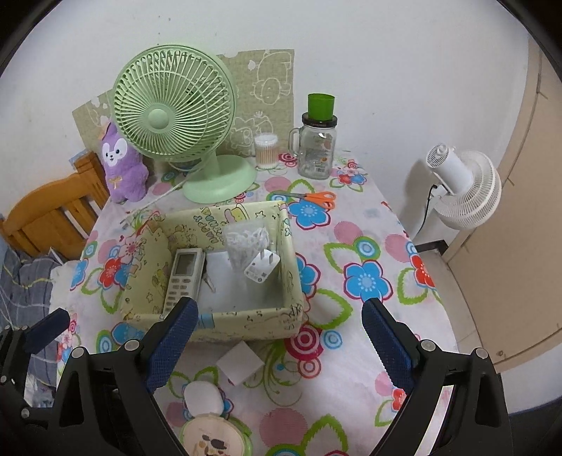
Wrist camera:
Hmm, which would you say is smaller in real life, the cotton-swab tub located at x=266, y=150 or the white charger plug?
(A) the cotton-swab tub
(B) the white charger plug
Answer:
B
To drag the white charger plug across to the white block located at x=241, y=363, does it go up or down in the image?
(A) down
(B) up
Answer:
A
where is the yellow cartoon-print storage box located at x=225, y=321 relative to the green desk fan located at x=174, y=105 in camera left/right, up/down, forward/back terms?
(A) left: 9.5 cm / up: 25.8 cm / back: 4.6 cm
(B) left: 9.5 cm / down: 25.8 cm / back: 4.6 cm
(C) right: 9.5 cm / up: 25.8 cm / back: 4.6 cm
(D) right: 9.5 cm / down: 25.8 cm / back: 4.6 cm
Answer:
D
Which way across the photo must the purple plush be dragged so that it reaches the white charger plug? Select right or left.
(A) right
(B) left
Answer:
A
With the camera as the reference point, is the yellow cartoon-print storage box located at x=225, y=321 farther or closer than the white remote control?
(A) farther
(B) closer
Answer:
B
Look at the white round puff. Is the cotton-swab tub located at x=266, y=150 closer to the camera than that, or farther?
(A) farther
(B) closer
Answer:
A
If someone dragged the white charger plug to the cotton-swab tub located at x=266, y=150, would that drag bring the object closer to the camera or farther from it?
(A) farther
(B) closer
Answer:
A
